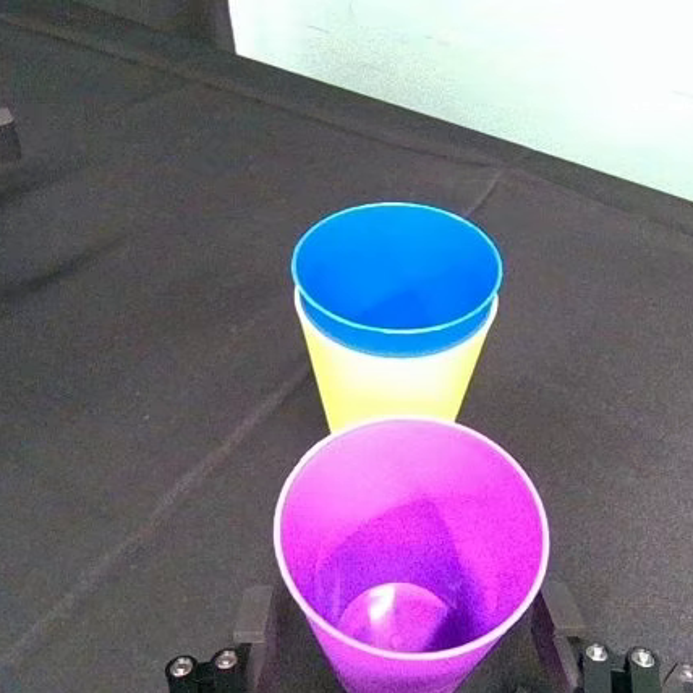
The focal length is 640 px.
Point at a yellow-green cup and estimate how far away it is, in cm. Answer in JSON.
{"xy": [389, 386], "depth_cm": 19.4}
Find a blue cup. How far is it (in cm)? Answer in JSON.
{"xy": [395, 276], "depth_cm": 22.7}
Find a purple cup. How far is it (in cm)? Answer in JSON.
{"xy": [408, 552], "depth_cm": 20.4}
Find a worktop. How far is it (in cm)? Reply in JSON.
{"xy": [67, 423], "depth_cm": 27.2}
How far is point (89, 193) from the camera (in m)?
0.390
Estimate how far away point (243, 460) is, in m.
0.260
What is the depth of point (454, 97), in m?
0.730
